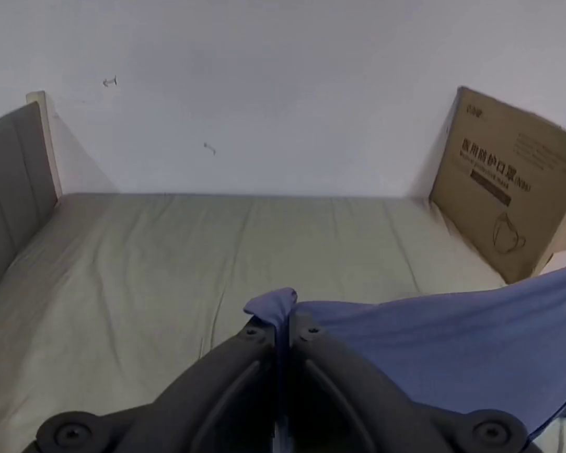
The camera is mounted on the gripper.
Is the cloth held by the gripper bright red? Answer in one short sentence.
No, the cloth in the gripper is blue.
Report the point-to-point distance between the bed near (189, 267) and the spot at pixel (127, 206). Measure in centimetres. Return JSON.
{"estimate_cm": 38}
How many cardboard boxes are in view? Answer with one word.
One
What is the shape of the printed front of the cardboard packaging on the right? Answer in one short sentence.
It is rectangular.
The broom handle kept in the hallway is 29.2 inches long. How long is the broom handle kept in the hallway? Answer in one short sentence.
The broom handle is 29.2 inches long.
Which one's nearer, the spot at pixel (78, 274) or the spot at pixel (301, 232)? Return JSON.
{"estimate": "spot at pixel (78, 274)"}
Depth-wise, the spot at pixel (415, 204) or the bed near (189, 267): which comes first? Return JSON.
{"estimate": "bed near (189, 267)"}
